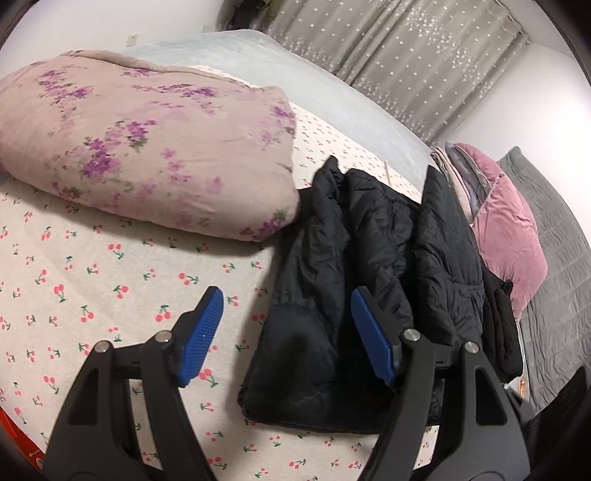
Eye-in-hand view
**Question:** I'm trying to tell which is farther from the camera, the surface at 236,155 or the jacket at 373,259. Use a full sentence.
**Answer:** Comparing the jacket at 373,259 and the surface at 236,155, the more distant object is the surface at 236,155.

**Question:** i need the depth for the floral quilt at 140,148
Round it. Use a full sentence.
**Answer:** Judging by eye, the floral quilt at 140,148 is 17cm from the camera.

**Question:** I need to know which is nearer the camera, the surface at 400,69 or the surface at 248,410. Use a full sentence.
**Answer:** Comparing how far the surface at 400,69 and the surface at 248,410 are from the camera, the nearer is the surface at 248,410.

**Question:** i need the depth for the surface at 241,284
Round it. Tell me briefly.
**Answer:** The depth of the surface at 241,284 is 23cm.

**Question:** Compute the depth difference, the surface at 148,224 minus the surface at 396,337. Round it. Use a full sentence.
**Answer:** The depth gap between the surface at 396,337 and the farther surface at 148,224 is 14cm.

